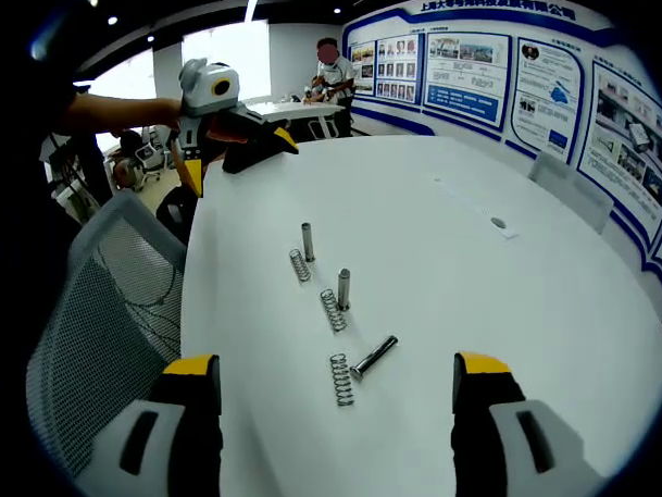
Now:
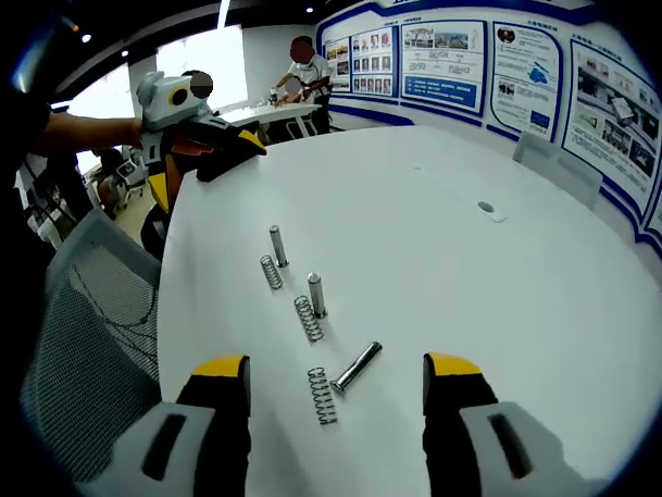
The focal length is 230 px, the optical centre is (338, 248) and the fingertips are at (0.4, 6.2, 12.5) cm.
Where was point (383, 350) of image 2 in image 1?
[398, 343]
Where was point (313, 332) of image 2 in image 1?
[337, 322]
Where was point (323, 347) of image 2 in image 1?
[345, 336]
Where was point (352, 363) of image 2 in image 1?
[370, 353]
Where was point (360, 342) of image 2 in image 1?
[379, 334]
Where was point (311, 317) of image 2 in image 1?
[335, 308]
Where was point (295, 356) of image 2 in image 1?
[318, 342]
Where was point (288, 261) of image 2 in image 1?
[315, 257]
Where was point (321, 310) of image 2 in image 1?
[344, 303]
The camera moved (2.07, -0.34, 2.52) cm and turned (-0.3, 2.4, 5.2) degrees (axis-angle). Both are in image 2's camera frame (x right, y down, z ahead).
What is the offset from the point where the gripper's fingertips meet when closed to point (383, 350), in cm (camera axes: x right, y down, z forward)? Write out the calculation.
In image 1: (398, 343)
Lens distortion: small
With the camera's turn undone = (398, 343) rotated by (0.3, -2.4, -5.2) degrees = (396, 335)
Shift in y = 335 - 350 = -15 px
Pixels from centre = 335 - 248 = 87 px
Depth = (focal length * move down - pixels from centre * move ahead) / shift = (230 * (-0.34) - 87 * 2.52) / (-15) = (-78.2 - 219.24) / (-15) = -297.44 / (-15) = 19.8 cm
Right of the camera: about 4.3 cm
Down from the camera: about 9.6 cm
Offset = (right, down, depth) - fingertips = (4.3, 9.6, 19.8) - (0.4, 6.2, 12.5) = (3.9, 3.4, 7.3) cm
Is that point where the fingertips would close? no
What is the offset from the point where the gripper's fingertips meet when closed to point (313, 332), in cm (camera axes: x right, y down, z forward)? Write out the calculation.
In image 1: (337, 322)
Lens distortion: too large to triangulate
Depth by eye: about 21.3 cm
Right of the camera: about -2.4 cm
Down from the camera: about 8.2 cm
Offset = (right, down, depth) - fingertips = (-2.4, 8.2, 21.3) - (0.4, 6.2, 12.5) = (-2.8, 2.0, 8.8) cm
Is that point where the fingertips would close? no
